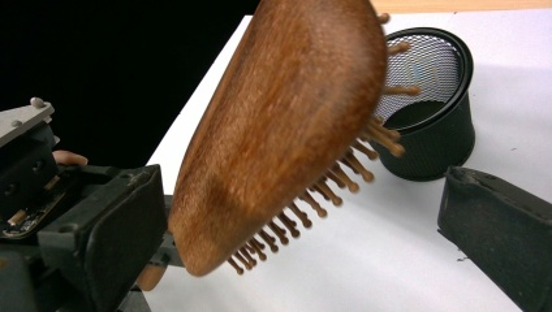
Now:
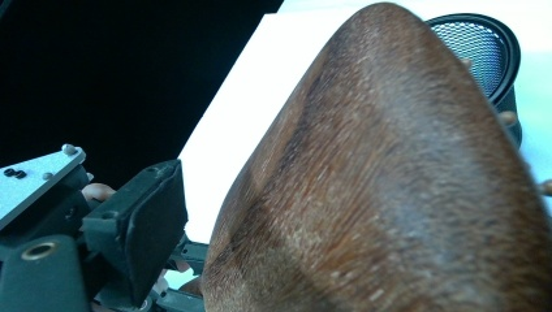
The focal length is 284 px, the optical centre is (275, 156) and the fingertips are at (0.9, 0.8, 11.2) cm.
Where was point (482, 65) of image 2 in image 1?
[443, 73]
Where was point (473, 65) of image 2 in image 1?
[435, 74]
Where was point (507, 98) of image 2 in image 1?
[462, 102]
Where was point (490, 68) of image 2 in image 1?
[449, 76]
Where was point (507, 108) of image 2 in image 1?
[463, 111]
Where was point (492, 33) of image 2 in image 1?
[451, 46]
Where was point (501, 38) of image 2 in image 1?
[459, 51]
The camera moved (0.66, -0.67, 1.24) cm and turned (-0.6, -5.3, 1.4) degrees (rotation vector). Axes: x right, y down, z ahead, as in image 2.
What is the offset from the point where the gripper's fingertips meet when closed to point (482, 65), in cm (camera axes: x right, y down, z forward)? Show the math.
In image 1: (443, 73)
Lens distortion: small
Corrected for the turn = (443, 73) rotated by (0.6, 5.3, -1.4) degrees = (479, 60)
Parallax in y = 60 - 65 = -5 px, too small to triangulate
Depth ≈ 17.7 cm
Right of the camera ≈ 13.1 cm
Down from the camera ≈ -5.7 cm
Offset = (right, down, depth) - fingertips = (13.1, -5.7, 17.7) - (0.9, 0.8, 11.2) = (12.2, -6.5, 6.5) cm
Between the fingers? no
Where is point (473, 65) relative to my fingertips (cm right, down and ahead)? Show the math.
In image 1: (435, 74)
Lens distortion: small
Corrected for the turn = (435, 74) rotated by (0.6, 5.3, -1.4) degrees = (470, 61)
Parallax in y = 61 - 65 = -4 px, too small to triangulate
Depth ≈ 18.8 cm
Right of the camera ≈ 13.3 cm
Down from the camera ≈ -6.1 cm
Offset = (right, down, depth) - fingertips = (13.3, -6.1, 18.8) - (0.9, 0.8, 11.2) = (12.4, -6.9, 7.6) cm
Between the fingers? no
